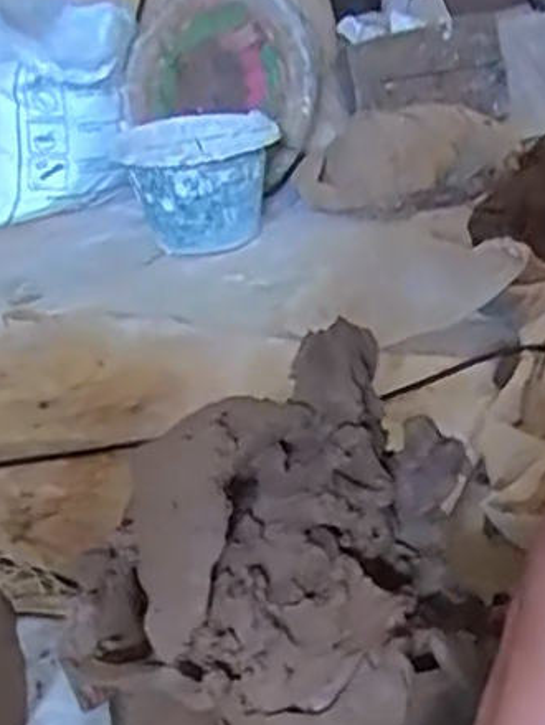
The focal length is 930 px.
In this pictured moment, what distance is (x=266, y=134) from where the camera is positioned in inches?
53.15

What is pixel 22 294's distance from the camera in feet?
4.458

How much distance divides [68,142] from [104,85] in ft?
0.400

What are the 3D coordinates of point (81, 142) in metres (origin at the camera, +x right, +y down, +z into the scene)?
(-0.327, -0.373, 1.650)

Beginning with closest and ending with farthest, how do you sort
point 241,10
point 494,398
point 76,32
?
point 494,398 < point 241,10 < point 76,32

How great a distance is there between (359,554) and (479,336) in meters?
0.546

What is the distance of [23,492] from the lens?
2.892 ft

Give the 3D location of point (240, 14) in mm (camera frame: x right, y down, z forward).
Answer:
(-50, -548, 1538)

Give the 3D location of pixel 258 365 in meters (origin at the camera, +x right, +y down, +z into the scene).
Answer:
(-0.016, 0.005, 1.066)

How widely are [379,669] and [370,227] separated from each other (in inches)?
40.90

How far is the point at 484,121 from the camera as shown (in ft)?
5.134

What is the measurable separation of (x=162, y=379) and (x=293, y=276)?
0.333 metres

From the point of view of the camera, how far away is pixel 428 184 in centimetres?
149.8

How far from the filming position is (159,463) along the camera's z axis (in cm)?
55.4

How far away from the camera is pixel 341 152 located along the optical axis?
154.7 centimetres

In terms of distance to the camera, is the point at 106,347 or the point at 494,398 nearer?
the point at 494,398

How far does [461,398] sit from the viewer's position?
3.067ft

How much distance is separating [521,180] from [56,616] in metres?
0.705

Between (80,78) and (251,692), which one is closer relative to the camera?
(251,692)

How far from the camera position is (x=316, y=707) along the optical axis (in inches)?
19.51

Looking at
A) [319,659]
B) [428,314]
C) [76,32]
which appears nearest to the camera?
[319,659]

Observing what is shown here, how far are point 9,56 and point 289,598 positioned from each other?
1.313 meters
